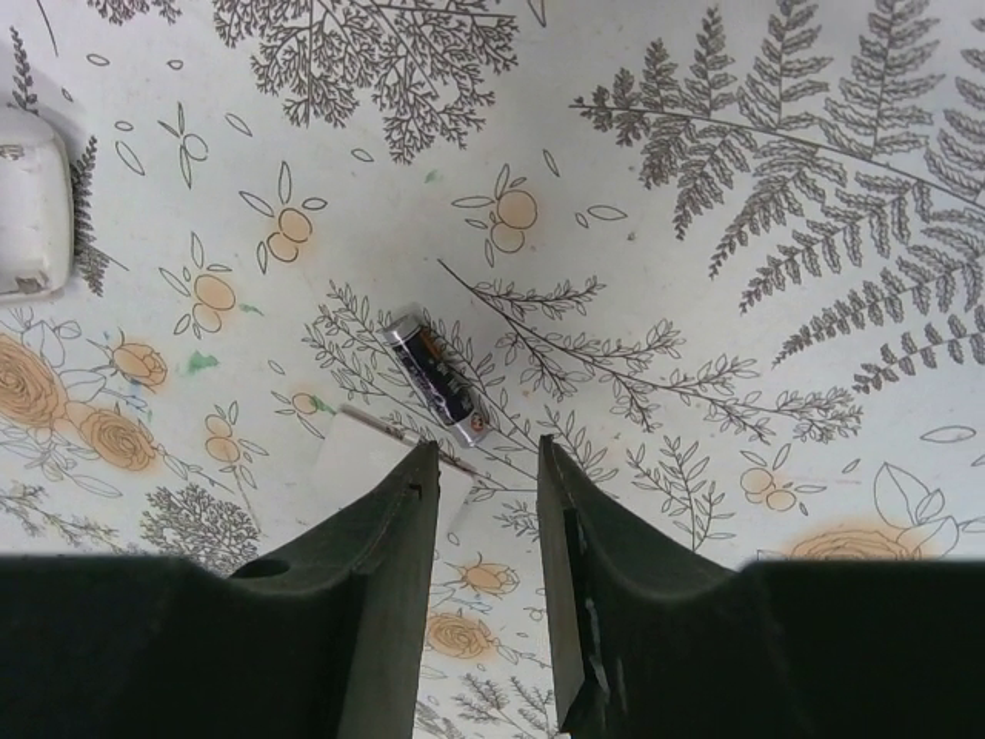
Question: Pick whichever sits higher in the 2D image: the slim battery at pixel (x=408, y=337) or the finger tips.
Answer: In the 2D image, the slim battery at pixel (x=408, y=337) appears higher than the finger tips.

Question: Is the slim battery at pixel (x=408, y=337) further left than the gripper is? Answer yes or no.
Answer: Yes.

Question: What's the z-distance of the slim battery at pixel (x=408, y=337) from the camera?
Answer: That's 7 in.

